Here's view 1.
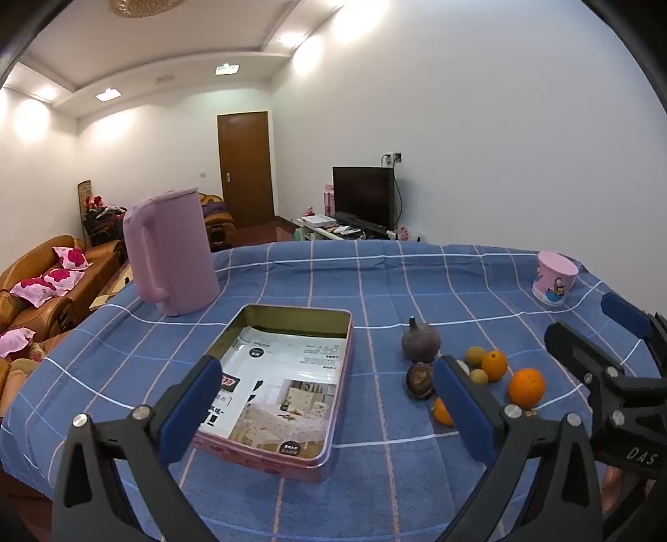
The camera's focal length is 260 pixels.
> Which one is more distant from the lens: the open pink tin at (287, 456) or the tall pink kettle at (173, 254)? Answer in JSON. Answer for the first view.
{"estimate": "tall pink kettle"}
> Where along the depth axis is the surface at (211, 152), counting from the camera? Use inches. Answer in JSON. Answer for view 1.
{"estimate_in": 136.3}
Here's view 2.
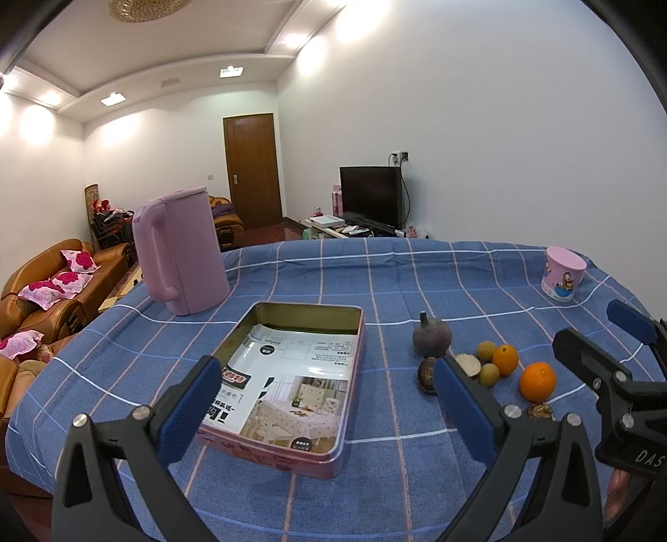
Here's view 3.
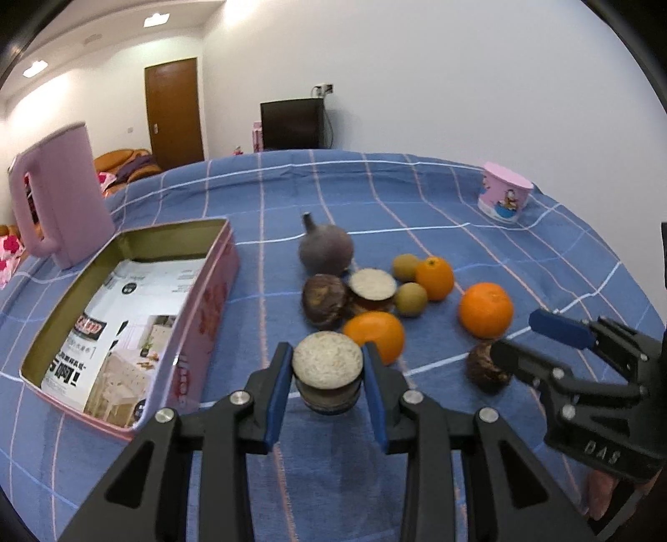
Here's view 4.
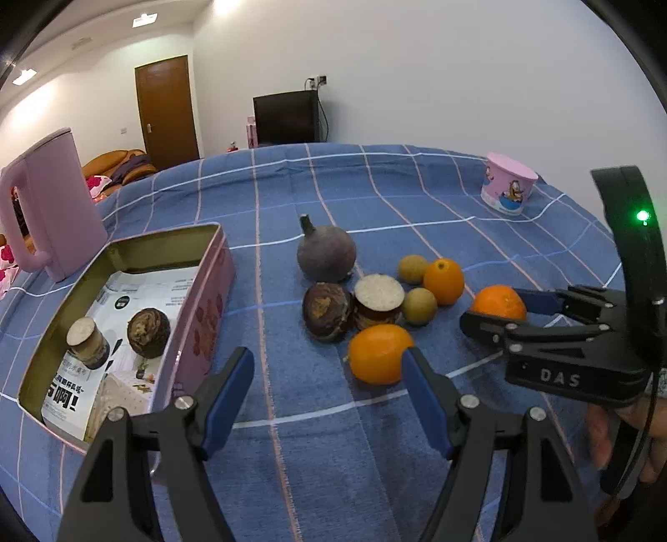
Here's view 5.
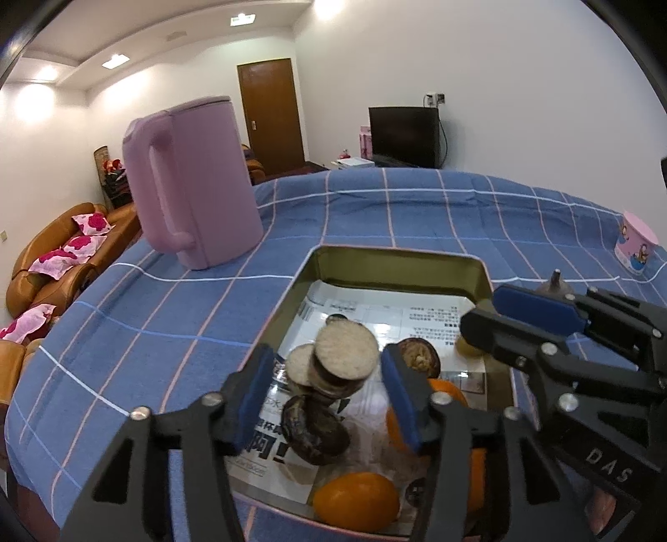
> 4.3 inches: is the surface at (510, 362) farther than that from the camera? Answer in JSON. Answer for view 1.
{"estimate": true}
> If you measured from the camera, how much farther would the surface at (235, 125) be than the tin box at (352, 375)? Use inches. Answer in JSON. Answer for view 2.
{"estimate_in": 128.2}
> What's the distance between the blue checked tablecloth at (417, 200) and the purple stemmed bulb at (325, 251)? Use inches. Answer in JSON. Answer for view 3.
{"estimate_in": 10.4}
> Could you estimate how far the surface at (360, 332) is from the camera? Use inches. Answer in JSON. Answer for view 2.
{"estimate_in": 10.6}
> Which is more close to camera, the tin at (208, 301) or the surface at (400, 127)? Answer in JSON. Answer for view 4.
{"estimate": "tin at (208, 301)"}
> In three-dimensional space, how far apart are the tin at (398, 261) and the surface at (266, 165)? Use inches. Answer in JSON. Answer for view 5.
{"estimate_in": 167.4}
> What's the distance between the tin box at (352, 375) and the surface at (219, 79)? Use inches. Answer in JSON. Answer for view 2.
{"estimate_in": 182.0}
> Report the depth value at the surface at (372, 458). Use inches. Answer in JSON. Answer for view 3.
{"estimate_in": 4.3}
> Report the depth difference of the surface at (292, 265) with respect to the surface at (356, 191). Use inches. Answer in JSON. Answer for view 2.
{"estimate_in": -59.2}
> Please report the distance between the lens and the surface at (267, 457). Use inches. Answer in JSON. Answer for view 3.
{"estimate_in": 4.3}
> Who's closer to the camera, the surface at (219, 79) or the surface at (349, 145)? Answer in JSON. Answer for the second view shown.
{"estimate": "surface at (349, 145)"}
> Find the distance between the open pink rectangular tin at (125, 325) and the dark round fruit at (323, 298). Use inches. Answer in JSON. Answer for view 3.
{"estimate_in": 6.9}
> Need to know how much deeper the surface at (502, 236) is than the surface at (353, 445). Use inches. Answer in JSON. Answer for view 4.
{"estimate_in": 6.3}
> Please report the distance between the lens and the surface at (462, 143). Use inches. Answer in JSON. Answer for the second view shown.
{"estimate_in": 44.3}
